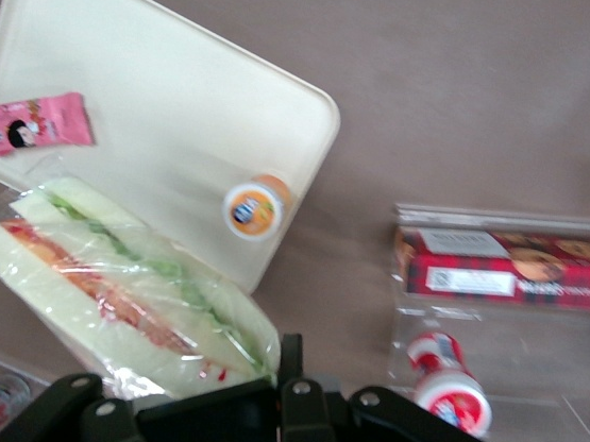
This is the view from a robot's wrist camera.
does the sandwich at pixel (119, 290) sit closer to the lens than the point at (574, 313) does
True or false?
true

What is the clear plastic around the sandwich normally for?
Keeping food fresh and clean

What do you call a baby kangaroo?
A joey

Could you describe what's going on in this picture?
A black gripper is at the bottom edge, next to a sandwich in clear plastic wrap. A pale tray holds a small orange container with a white lid and a pink packet. On the right, a clear container holds a red plaid package and a small red and white bottle.

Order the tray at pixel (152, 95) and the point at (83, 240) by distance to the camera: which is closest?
The point at (83, 240) is in front.

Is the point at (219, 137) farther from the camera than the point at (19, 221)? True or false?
true

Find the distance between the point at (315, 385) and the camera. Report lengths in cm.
About 10.9 cm from the camera.

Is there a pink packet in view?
Yes, there is a pink packet at the left side of the photo.

